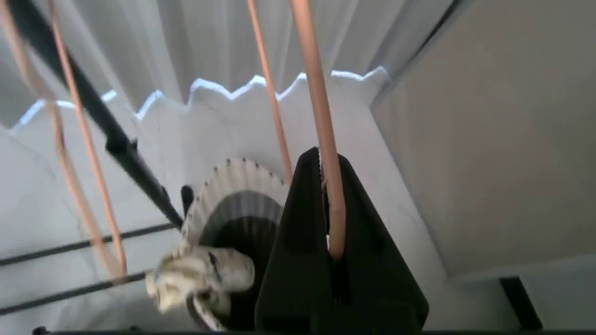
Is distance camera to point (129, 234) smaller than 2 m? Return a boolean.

True

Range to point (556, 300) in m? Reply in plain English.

It's roughly 0.994 m from the lens.

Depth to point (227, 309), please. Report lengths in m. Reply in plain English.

Maybe 0.728 m.

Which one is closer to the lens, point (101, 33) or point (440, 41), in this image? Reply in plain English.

It looks like point (101, 33) is nearer.

